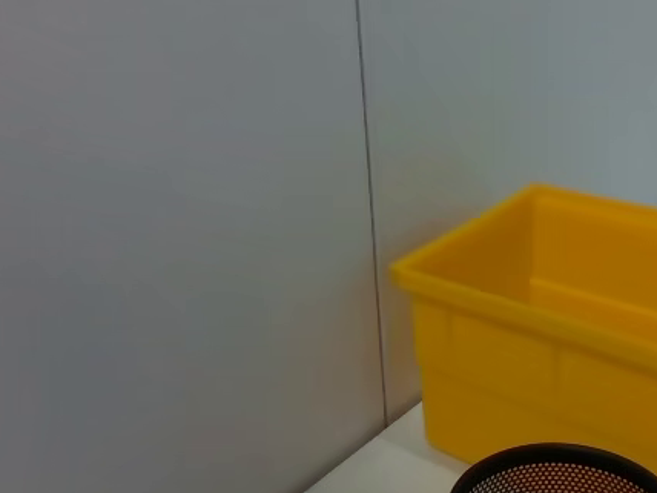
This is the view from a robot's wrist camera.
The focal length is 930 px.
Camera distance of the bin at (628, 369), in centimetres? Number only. 40
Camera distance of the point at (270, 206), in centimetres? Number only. 44
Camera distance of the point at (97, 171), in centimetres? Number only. 37
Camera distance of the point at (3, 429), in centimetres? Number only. 36
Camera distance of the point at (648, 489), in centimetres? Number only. 34
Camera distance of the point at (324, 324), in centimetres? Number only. 49
